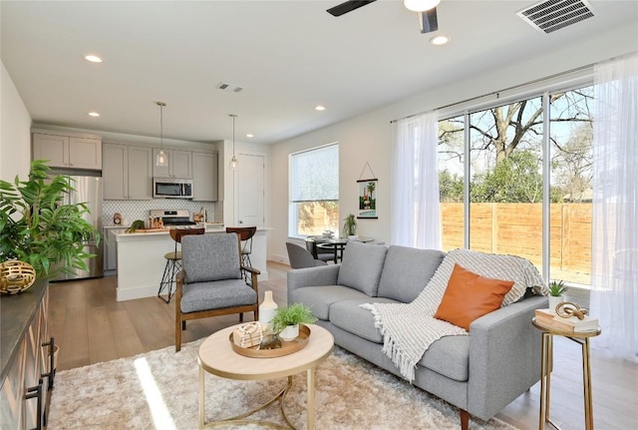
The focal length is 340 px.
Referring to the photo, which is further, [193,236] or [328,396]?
[193,236]

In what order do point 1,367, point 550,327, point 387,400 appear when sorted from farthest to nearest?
point 387,400 → point 550,327 → point 1,367

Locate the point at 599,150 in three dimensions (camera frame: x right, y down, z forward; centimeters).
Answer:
(240, -56, 293)

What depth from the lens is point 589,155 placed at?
3223 mm

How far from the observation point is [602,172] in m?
2.91

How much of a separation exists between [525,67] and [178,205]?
666cm

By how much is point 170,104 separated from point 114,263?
10.9ft

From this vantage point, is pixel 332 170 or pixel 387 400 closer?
pixel 387 400

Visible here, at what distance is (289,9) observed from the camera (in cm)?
253

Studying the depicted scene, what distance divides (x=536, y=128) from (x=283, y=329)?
3.37m

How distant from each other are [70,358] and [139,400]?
1.06m

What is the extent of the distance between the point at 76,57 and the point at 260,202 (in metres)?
4.83

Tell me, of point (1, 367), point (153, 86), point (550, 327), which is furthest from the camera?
point (153, 86)

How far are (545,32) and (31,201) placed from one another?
3928 millimetres

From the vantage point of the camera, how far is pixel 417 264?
9.29 feet

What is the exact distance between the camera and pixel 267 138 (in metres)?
7.21

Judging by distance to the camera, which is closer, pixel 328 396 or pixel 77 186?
pixel 328 396

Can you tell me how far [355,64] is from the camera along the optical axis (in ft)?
11.6

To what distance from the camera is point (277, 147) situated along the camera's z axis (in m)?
7.76

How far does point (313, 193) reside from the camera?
22.3 ft

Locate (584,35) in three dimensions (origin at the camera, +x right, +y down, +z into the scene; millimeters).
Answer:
(2308, -1559, 2975)

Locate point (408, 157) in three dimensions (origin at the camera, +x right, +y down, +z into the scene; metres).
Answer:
(1.19, -0.77, 4.57)

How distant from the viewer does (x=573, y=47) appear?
3.13 m
